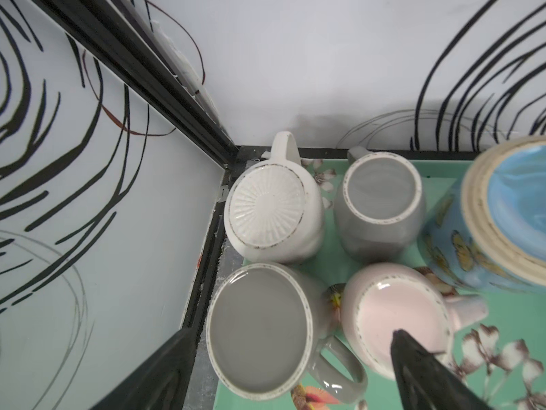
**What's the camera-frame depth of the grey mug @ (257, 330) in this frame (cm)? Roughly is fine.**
15 centimetres

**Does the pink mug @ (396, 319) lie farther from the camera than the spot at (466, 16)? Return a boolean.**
false

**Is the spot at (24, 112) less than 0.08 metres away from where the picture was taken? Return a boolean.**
false

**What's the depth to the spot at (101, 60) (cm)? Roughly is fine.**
23 centimetres

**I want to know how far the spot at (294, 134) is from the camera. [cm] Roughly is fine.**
32 centimetres

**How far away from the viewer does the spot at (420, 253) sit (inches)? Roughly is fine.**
9 inches

